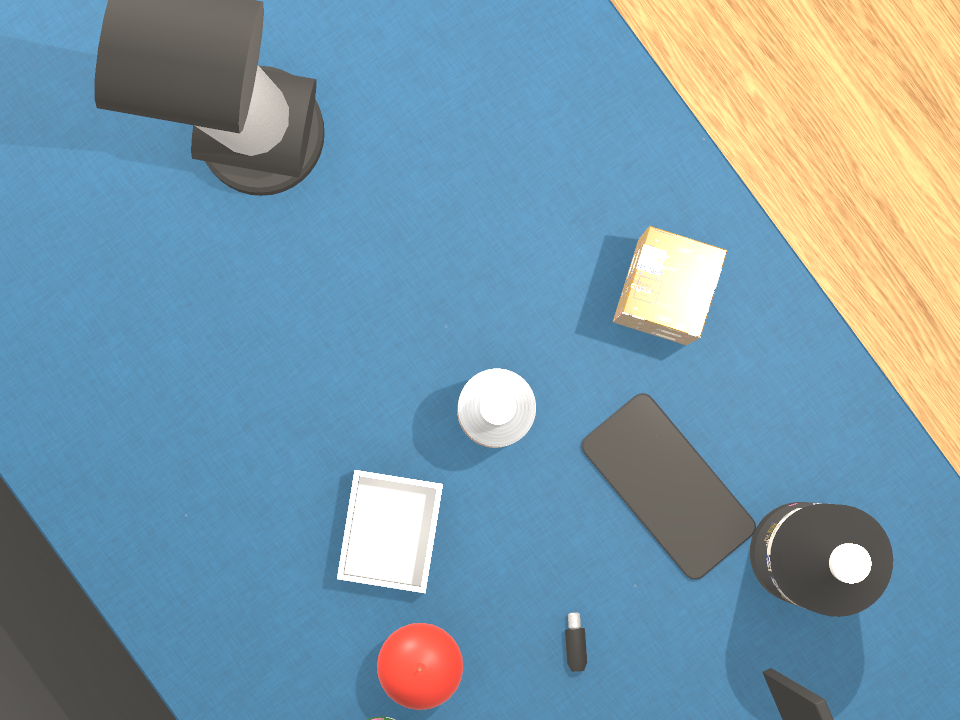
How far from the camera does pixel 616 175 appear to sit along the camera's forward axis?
249.8 centimetres

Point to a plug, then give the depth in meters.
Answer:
(575, 644), 2.463 meters

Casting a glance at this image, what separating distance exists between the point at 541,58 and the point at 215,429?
1.406ft

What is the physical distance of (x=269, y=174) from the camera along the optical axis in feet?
8.067

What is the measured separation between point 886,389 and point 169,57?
0.946 metres

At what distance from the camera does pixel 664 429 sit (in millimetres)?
2481

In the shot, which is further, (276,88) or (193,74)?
(276,88)

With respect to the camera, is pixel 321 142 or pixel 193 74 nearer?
pixel 193 74

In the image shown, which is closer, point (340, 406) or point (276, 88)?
point (276, 88)

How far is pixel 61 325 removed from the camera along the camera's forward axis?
248.6 cm

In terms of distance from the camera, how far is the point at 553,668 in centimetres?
248.0

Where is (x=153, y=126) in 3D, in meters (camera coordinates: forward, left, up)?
(2.494, 0.283, 0.203)

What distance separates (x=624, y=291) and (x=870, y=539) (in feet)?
1.134

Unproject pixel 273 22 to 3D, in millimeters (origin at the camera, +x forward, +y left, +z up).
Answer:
(2499, 179, 293)

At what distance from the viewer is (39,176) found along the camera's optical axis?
2.491 meters

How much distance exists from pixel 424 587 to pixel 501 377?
0.669 ft

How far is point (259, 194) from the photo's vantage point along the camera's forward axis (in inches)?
97.56

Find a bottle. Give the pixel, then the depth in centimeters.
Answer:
[496,408], 235.0 centimeters

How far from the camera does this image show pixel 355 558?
2478 millimetres
